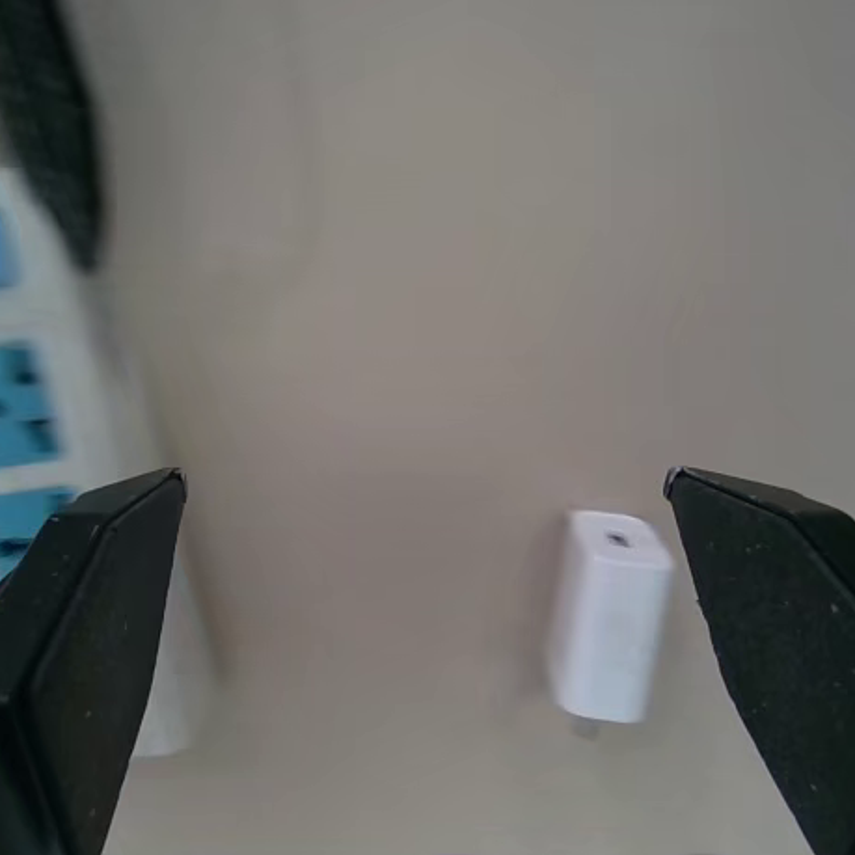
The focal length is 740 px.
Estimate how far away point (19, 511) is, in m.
0.197
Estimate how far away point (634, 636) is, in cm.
18.7
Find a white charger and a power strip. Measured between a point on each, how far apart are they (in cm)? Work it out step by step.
White charger: pixel (613, 583), depth ≈ 18.4 cm
Power strip: pixel (23, 407), depth ≈ 18.9 cm
Gap in the image plane ≈ 15.7 cm
Depth gap = 18.9 − 18.4 = 0.5 cm
Total distance = √(gap in the image plane² + depth gap²) = √(15.7² + 0.5²) = 15.7 cm
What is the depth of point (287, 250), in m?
0.202
